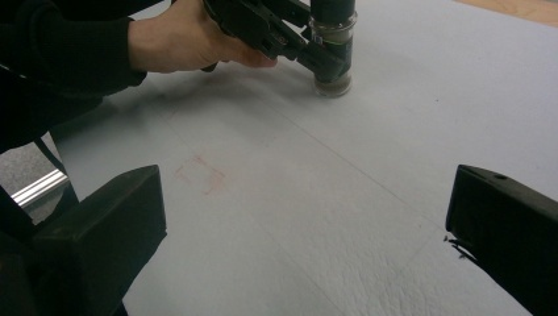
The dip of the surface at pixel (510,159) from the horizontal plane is 0°.
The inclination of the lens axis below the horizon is 53°.
